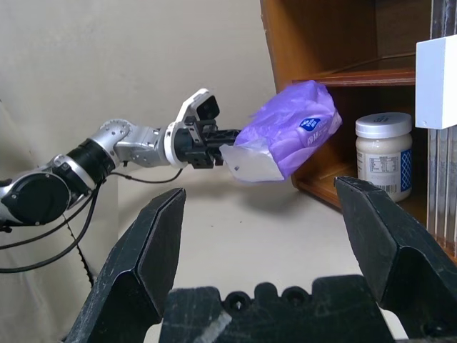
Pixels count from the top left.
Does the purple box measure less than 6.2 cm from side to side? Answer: Nope
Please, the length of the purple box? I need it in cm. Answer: 15.3
